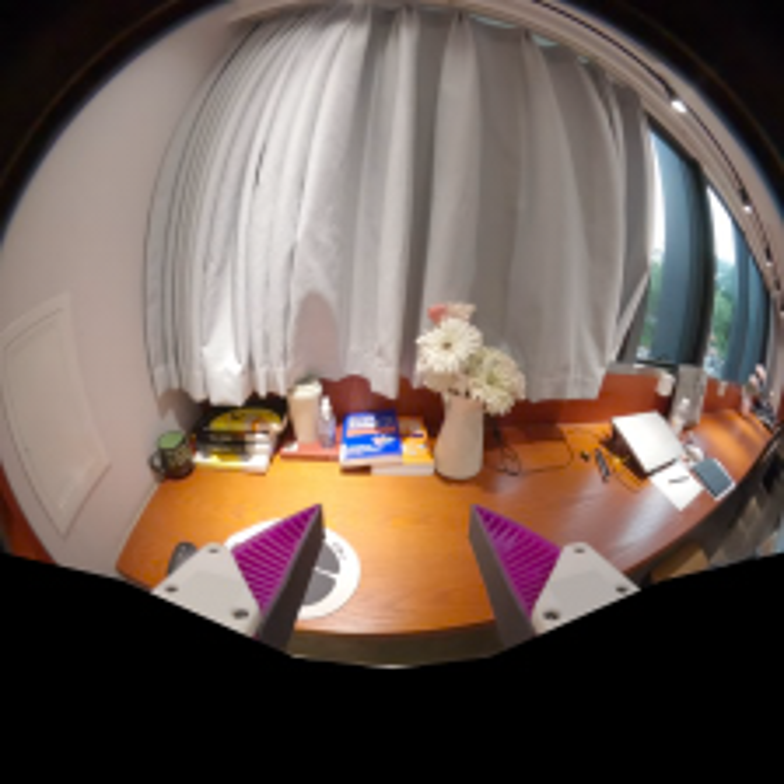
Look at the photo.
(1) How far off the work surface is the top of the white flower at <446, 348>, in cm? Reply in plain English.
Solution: It reaches 36.2 centimetres.
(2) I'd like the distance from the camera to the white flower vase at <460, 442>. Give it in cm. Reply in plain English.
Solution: Close to 68.6 centimetres.
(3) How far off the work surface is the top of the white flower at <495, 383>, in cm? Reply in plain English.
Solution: It reaches 31.1 centimetres.
